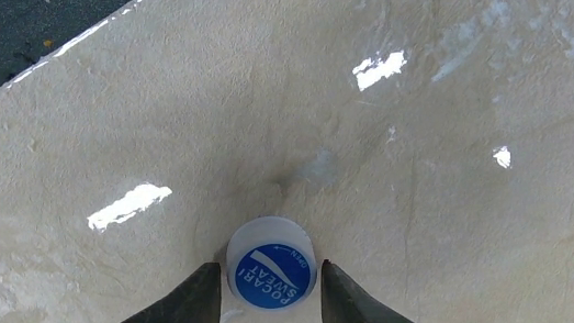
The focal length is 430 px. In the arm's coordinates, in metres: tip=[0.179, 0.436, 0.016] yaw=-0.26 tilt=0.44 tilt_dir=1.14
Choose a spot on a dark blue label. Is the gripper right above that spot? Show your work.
Dark blue label: pixel (272, 274)
Going straight down, the gripper lands at: (269, 271)
Gap right in the picture: about 0.000 m
Gap up in the picture: about 0.006 m
Picture right, in the arm's axes = (cos(yaw), sin(yaw)) = (cos(-0.26), sin(-0.26)) = (0.966, -0.257)
Picture up, in the arm's axes = (-sin(yaw), cos(yaw)) = (0.257, 0.966)
Move = gap right * picture right + gap up * picture up = 0.000 * (0.966, -0.257) + 0.006 * (0.257, 0.966) = (0.002, 0.006) m
Target = tip + move = (0.179, 0.436) + (0.002, 0.006) = (0.181, 0.442) m
Distance to move = sqrt(0.002^2 + 0.006^2) = 0.006 m
Lined up (within 0.02 m)? 0.006 < 0.02, so yes
